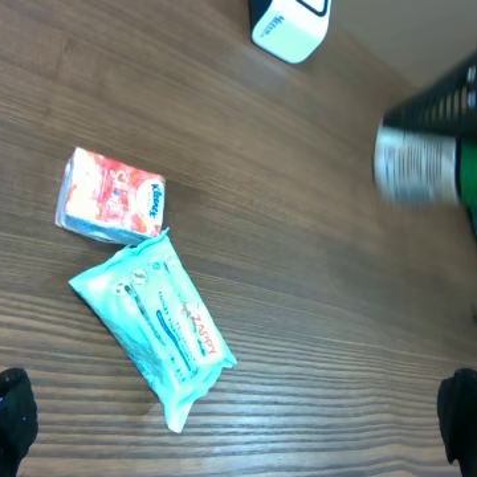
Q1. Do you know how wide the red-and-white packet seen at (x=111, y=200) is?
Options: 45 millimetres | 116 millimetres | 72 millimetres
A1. 72 millimetres

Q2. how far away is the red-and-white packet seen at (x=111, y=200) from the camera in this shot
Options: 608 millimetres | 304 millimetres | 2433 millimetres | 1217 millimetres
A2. 304 millimetres

